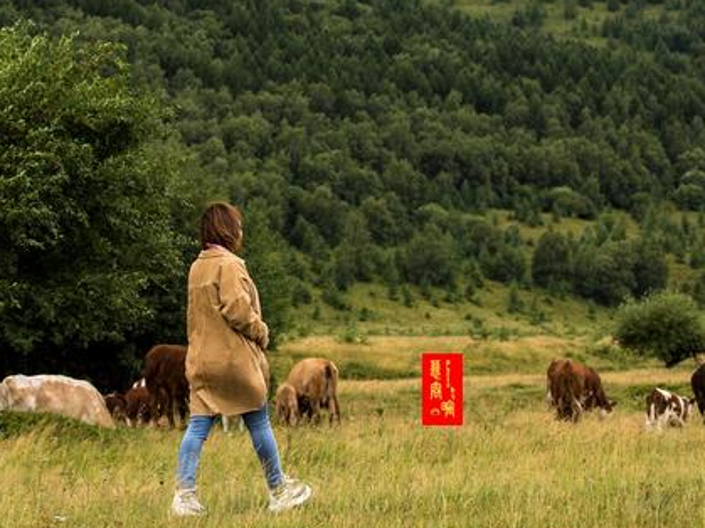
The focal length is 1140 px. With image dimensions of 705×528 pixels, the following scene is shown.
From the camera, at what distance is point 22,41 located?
2421 centimetres

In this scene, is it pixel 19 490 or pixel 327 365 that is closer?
pixel 19 490

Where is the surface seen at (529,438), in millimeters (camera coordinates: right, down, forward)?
(2937, 2897, 18911)

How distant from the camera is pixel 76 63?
24.0 m

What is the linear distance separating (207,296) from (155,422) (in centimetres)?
1757

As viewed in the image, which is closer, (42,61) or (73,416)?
(42,61)

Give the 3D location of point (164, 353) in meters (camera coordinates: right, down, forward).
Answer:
(-4.66, 2.23, 28.60)

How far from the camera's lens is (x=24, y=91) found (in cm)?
2203

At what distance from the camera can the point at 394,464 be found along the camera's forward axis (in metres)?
14.9

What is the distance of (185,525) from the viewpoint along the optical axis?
10.1 m

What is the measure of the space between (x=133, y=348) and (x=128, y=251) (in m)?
14.6

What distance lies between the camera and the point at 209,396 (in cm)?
1102

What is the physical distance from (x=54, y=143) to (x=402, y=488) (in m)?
12.2

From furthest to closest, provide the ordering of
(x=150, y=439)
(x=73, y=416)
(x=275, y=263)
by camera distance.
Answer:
(x=275, y=263)
(x=73, y=416)
(x=150, y=439)

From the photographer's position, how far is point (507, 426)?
77.0ft

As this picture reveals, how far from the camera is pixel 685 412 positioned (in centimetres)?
2745

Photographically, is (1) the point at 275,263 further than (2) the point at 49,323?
Yes

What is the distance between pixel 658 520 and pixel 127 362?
29508mm

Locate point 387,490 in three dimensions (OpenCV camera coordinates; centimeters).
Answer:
(38, 239, 1212)

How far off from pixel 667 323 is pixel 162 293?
39.4m

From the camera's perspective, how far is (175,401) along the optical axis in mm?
28649

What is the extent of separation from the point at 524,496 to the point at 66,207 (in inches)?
513

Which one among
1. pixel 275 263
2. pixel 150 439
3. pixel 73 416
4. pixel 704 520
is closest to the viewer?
pixel 704 520
